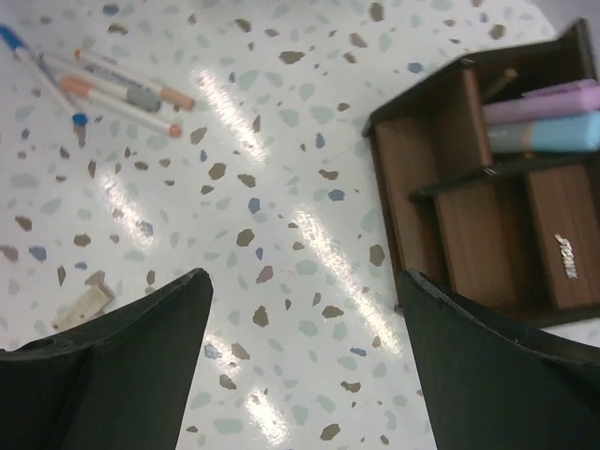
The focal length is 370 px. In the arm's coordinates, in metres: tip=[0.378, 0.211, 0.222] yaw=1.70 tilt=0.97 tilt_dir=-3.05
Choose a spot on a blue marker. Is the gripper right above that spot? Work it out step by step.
Blue marker: pixel (28, 61)
Where the gripper would land: (292, 268)
Offset right in the picture ≈ -0.259 m
Offset up in the picture ≈ 0.200 m
Picture right, in the arm's axes = (cos(yaw), sin(yaw)) = (cos(1.70), sin(1.70)) = (-0.129, 0.992)
Picture up, in the arm's axes = (-sin(yaw), cos(yaw)) = (-0.992, -0.129)
Move = offset right × picture right + offset up × picture up = -0.259 × (-0.129, 0.992) + 0.200 × (-0.992, -0.129) = (-0.165, -0.283) m
New position = tip + move = (0.378, 0.211) + (-0.165, -0.283) = (0.213, -0.072) m
Length of the move = √((-0.165)² + (-0.283)²) = 0.328 m
Lined up (within 0.02 m)? 0.328 ≥ 0.02, so no
